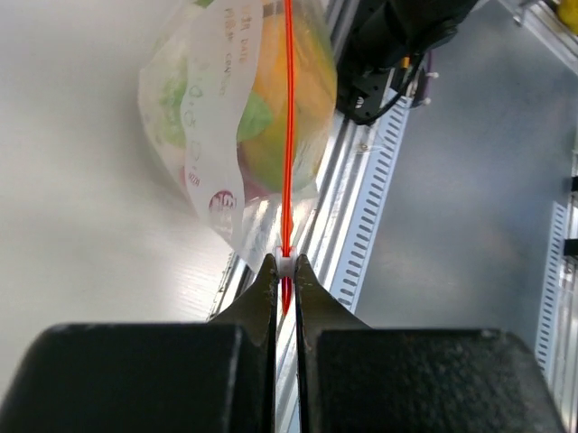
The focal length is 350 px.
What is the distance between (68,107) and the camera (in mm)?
304

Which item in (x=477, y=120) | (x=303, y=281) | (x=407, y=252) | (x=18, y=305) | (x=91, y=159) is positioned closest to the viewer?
(x=303, y=281)

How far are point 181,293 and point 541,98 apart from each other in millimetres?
681

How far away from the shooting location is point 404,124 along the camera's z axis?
46.9cm

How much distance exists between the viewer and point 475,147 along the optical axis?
0.527m

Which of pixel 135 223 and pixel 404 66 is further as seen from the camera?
pixel 404 66

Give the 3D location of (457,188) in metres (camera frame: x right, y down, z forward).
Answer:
(0.235, -0.043, 0.499)

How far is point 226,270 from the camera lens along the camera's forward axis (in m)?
0.349

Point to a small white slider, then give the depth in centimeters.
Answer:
[285,263], 13.4 centimeters

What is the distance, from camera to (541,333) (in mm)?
547

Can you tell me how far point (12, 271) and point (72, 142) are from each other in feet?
0.381

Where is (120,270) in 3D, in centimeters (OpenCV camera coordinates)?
(-15.1, 4.5, 30.8)

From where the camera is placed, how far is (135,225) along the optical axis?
12.48 inches

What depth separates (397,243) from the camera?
443 mm

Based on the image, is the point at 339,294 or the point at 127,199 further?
the point at 339,294

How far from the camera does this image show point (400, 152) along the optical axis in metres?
0.461

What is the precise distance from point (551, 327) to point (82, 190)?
2.223 feet

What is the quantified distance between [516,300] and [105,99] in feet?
1.959
